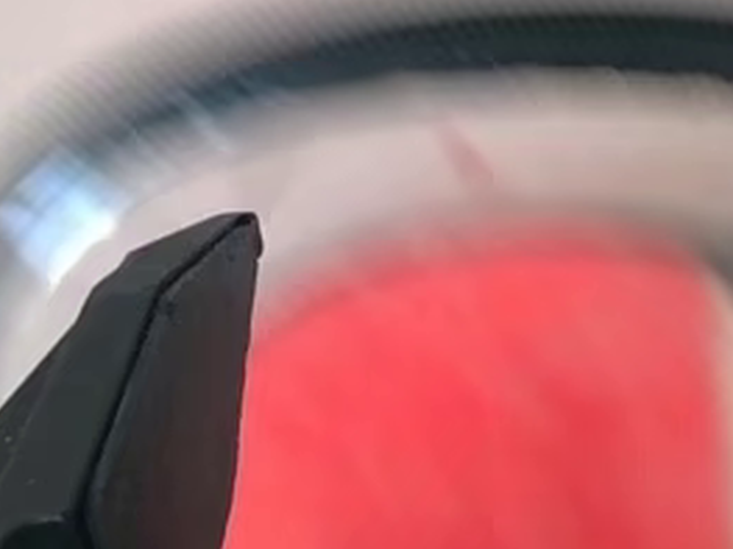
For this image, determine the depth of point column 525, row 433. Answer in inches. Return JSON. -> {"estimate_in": 11.8}
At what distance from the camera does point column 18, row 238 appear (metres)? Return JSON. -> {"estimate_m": 0.413}
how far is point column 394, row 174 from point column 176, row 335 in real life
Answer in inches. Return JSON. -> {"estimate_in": 12.0}
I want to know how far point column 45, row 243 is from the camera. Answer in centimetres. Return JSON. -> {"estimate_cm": 40.8}
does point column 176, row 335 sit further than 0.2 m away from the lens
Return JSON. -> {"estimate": false}
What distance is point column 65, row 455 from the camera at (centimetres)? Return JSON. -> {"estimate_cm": 8.4}
